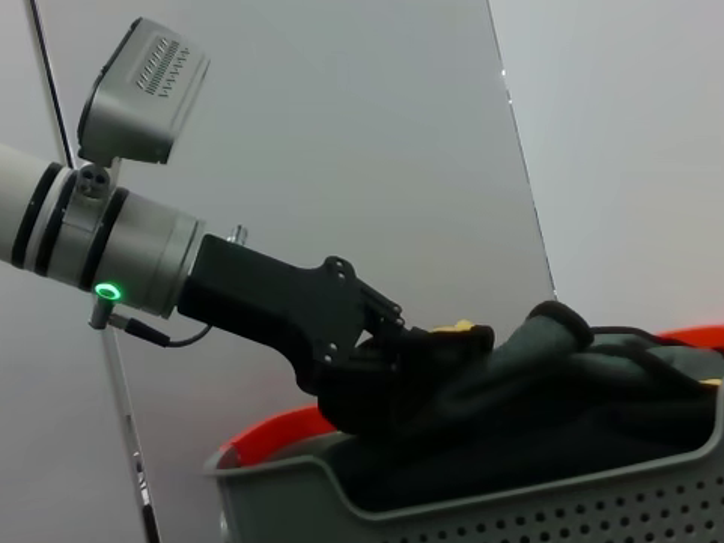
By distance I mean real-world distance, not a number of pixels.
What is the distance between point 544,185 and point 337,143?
0.630 ft

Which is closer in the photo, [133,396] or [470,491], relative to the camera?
[470,491]

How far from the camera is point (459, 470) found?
47.8 centimetres

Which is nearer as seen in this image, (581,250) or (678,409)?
(678,409)

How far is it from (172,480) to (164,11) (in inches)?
15.21

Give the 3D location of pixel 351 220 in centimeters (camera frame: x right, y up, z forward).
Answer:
(-0.9, 4.4, 78.8)

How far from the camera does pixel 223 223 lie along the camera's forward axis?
0.757m

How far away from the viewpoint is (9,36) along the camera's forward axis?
0.728 metres

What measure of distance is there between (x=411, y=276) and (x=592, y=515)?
1.175ft

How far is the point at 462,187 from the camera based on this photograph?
2.692 ft

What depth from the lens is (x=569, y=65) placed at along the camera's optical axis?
769 mm

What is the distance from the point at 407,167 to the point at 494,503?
1.312 ft

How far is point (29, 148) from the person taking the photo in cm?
72.4

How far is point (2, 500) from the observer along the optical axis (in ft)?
2.289

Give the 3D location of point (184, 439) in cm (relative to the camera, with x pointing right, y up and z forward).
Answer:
(-14.3, -13.5, 73.4)

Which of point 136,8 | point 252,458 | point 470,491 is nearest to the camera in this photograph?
point 470,491

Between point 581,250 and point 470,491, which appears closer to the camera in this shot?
point 470,491

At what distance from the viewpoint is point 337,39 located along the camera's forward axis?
0.800 metres

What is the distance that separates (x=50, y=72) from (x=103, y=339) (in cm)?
21.9

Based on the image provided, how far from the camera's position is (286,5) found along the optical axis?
789mm

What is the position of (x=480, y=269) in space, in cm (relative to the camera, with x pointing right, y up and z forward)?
(10.7, 0.1, 81.8)

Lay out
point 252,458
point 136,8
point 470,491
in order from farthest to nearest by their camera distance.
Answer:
point 136,8
point 252,458
point 470,491

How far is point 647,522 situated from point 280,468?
18.9 cm
